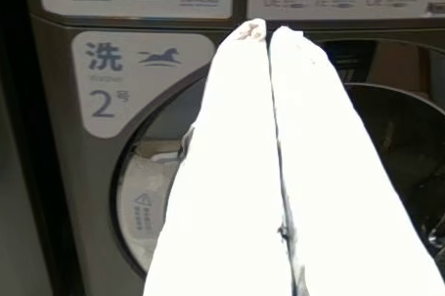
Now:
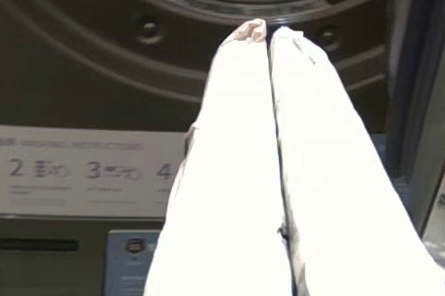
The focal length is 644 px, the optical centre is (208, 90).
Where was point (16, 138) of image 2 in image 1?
out of view
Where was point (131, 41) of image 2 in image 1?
out of view
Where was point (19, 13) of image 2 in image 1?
out of view
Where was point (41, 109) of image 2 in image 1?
out of view
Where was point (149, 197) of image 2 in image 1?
out of view
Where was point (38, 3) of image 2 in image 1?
out of view
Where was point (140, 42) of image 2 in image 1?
out of view
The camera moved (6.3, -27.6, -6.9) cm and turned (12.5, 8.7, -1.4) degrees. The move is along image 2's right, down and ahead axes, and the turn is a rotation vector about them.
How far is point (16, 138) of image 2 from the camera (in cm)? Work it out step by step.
Match in image 1: out of view, so can't triangulate
Depth by eye: about 55.8 cm
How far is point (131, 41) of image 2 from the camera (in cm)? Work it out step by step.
Match in image 1: out of view, so can't triangulate
Depth by eye: about 55.9 cm
